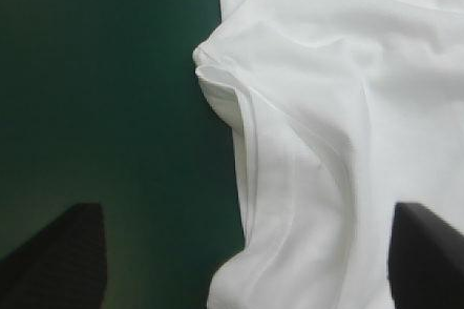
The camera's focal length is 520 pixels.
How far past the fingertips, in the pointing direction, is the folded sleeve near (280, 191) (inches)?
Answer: 6.2in
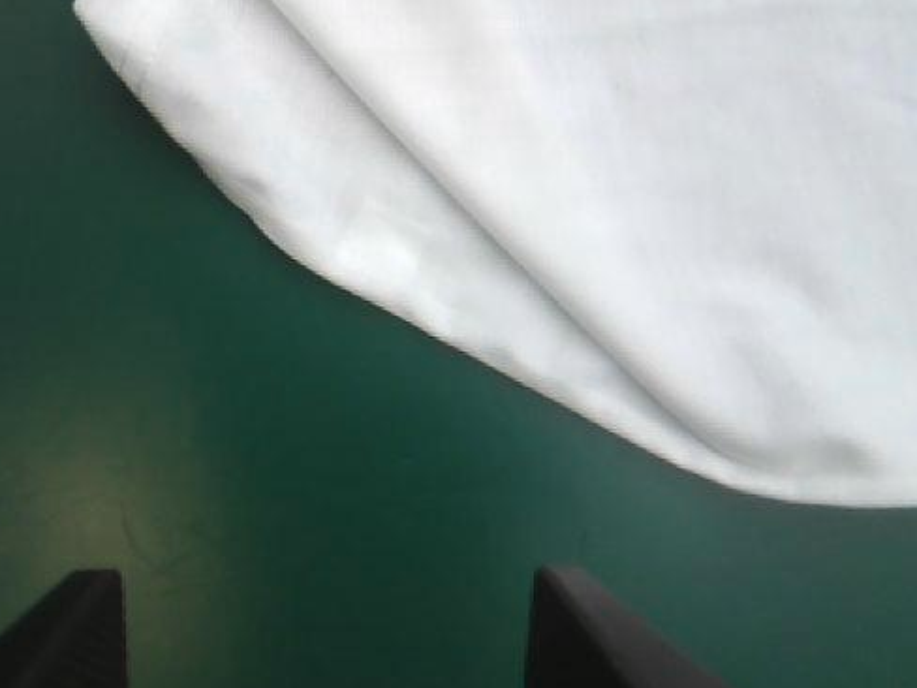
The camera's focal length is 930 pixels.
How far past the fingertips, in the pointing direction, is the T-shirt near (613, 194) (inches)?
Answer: 5.2in
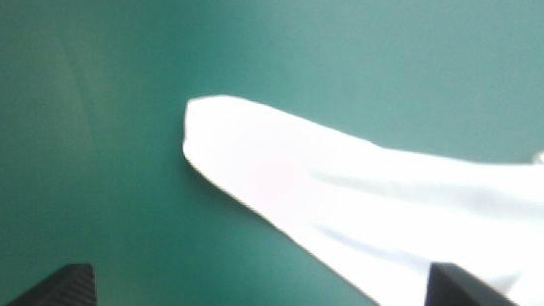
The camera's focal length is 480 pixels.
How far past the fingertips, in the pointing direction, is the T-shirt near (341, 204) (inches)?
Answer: 6.9in
